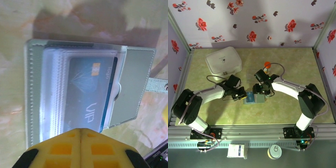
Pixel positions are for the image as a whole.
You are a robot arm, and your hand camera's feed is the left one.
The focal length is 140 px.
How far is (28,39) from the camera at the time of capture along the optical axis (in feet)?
0.291

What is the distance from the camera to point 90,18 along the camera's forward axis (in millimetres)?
112

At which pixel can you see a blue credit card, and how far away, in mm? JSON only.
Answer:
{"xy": [88, 89], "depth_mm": 117}

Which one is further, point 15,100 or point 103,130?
point 103,130

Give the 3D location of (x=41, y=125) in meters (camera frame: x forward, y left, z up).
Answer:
(0.113, 0.035, -0.034)

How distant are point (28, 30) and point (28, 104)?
0.054 m

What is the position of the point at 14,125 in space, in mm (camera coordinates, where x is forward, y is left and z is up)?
(103, 54, -32)

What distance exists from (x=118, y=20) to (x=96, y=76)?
0.060 m

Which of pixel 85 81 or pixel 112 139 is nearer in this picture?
pixel 112 139

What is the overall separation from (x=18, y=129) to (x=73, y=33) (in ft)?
0.287

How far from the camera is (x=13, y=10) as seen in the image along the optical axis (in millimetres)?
78

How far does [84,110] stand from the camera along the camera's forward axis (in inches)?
4.84

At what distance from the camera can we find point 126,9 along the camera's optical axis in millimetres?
133

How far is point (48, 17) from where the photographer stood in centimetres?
9.1

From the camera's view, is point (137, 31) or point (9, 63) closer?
point (9, 63)

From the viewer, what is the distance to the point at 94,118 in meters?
0.137

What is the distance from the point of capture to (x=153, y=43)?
18.5 cm

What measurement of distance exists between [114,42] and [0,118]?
12.0 centimetres
